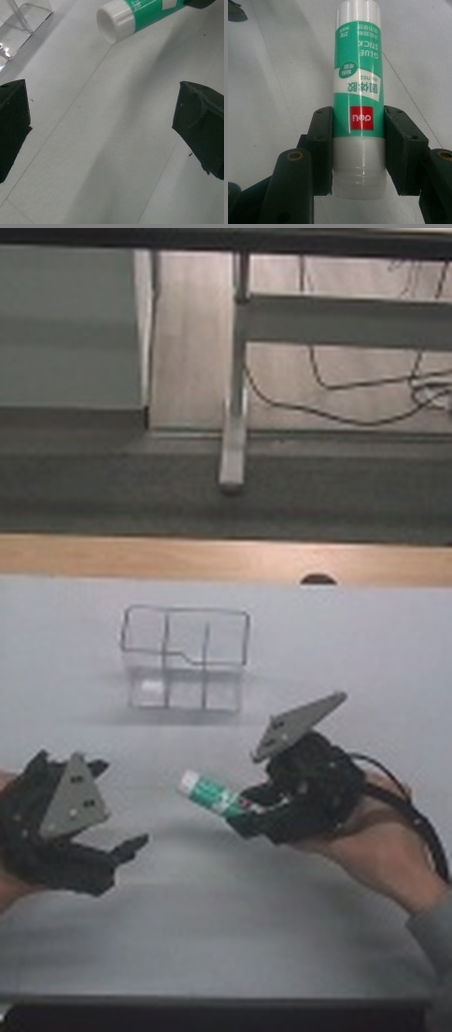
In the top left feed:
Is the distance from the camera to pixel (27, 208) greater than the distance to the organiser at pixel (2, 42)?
nope
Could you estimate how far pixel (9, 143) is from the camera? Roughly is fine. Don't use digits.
three inches
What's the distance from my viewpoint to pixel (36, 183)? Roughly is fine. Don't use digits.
six inches
